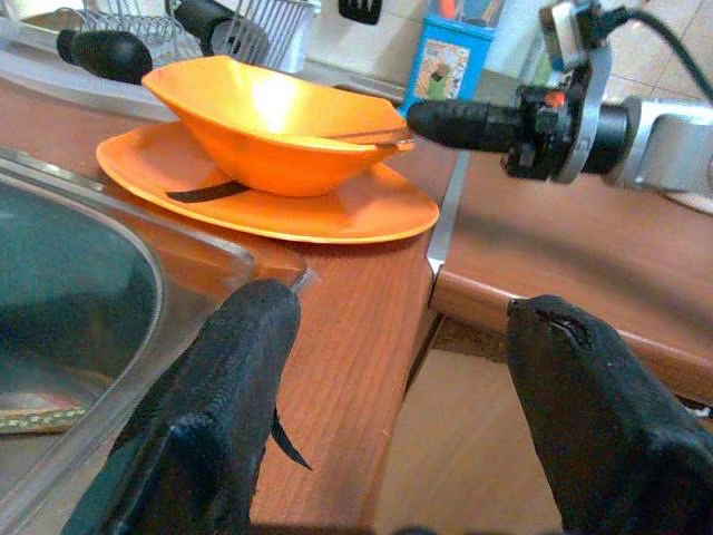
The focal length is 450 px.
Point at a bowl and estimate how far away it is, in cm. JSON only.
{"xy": [246, 110], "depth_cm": 37.3}
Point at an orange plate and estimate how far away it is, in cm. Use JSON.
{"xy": [154, 161], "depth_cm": 30.1}
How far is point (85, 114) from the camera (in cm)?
38.5
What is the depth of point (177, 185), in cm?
28.9
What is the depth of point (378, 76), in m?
0.799
